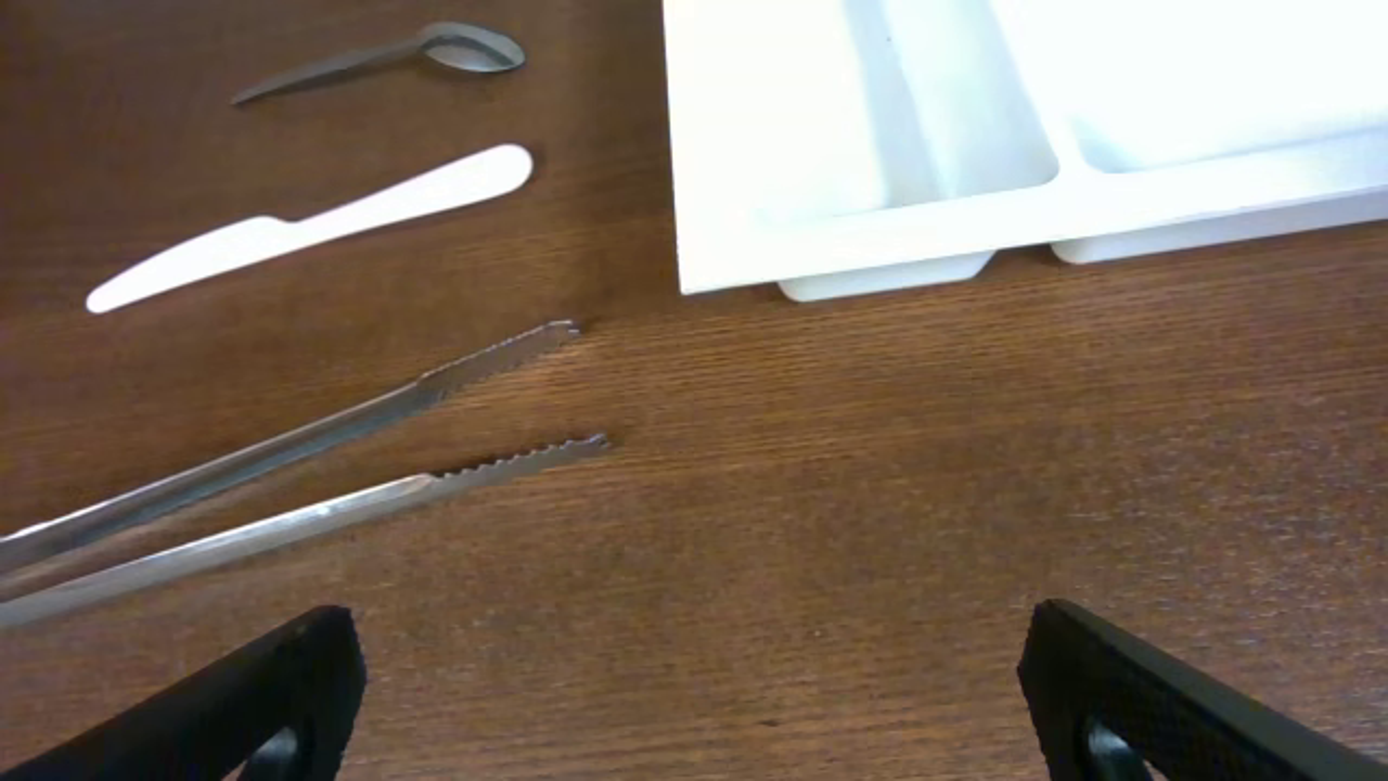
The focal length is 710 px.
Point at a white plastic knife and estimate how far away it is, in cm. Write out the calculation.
Pixel: (489, 174)
Edge pixels: (96, 289), (533, 161)
Size in pixels = sqrt((533 - 96)**2 + (289 - 161)**2) = 455 px
True size ~ 17.4 cm
Distance from the camera = focal length * true size / size in pixels = 710 * 17.4 / 455 = 27.2 cm
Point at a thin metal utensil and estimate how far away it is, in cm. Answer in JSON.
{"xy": [417, 489], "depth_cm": 20.3}
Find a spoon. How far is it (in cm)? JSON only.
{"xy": [469, 46], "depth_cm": 28.9}
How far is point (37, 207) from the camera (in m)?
0.297
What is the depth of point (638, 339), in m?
0.216
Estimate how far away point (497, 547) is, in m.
0.192
